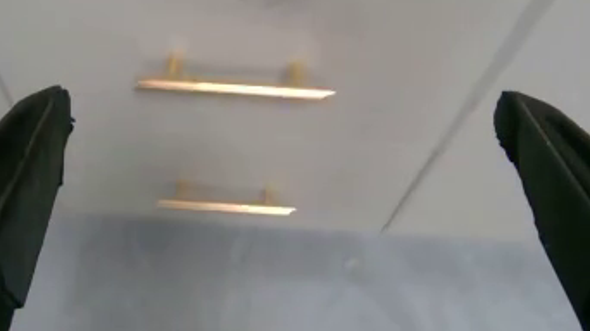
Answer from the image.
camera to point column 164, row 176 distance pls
28.0 inches
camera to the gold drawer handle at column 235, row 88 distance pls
20.0 inches
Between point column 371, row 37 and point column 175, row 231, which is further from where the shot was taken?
Point column 175, row 231
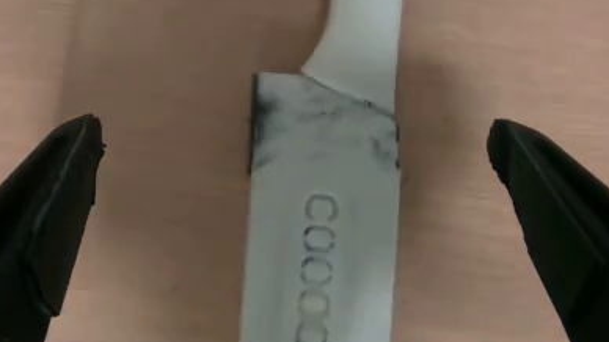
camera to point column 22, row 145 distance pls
6.6 inches
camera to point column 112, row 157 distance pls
6.4 inches
